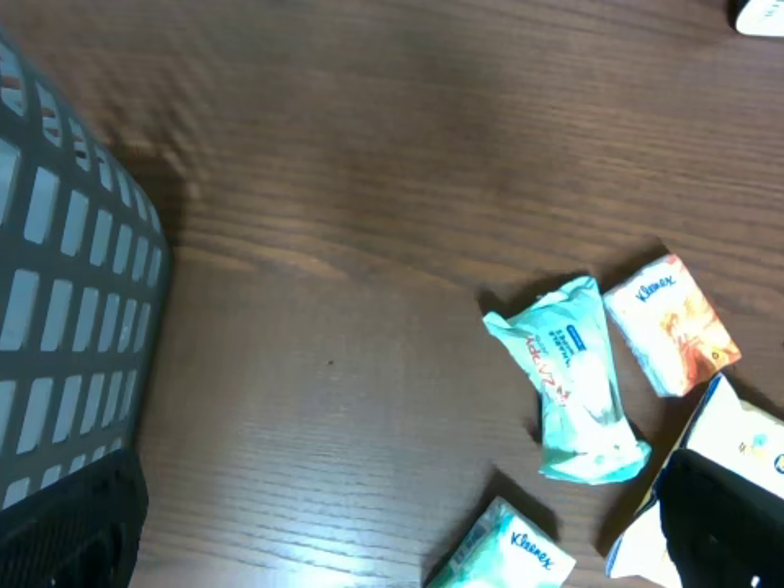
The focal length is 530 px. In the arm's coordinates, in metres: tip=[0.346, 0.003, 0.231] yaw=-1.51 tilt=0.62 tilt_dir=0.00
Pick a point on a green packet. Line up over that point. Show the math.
Green packet: pixel (552, 335)
Where the gripper would land: (379, 411)
Gap right in the picture ≈ 0.100 m
Gap up in the picture ≈ 0.045 m
Picture right, in the arm's axes = (cos(yaw), sin(yaw)) = (cos(-1.51), sin(-1.51)) = (0.061, -0.998)
Picture up, in the arm's axes = (-sin(yaw), cos(yaw)) = (0.998, 0.061)
Move = gap right × picture right + gap up × picture up = 0.100 × (0.061, -0.998) + 0.045 × (0.998, 0.061) = (0.051, -0.097) m
Target = tip + move = (0.346, 0.003) + (0.051, -0.097) = (0.397, -0.094) m
Distance to move = √(0.051² + (-0.097)²) = 0.110 m
Already lined up (within 0.02 m)? 0.110 ≥ 0.02, so no
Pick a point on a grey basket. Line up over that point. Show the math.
Grey basket: pixel (23, 255)
Where the gripper would land: (379, 411)
Gap right in the picture ≈ -0.117 m
Gap up in the picture ≈ 0.057 m
Picture right, in the arm's axes = (cos(yaw), sin(yaw)) = (cos(-1.51), sin(-1.51)) = (0.061, -0.998)
Picture up, in the arm's axes = (-sin(yaw), cos(yaw)) = (0.998, 0.061)
Move = gap right × picture right + gap up × picture up = -0.117 × (0.061, -0.998) + 0.057 × (0.998, 0.061) = (0.050, 0.120) m
Target = tip + move = (0.346, 0.003) + (0.050, 0.120) = (0.396, 0.123) m
Distance to move = √(0.050² + 0.120²) = 0.130 m
Already lined up (within 0.02 m)? 0.130 ≥ 0.02, so no
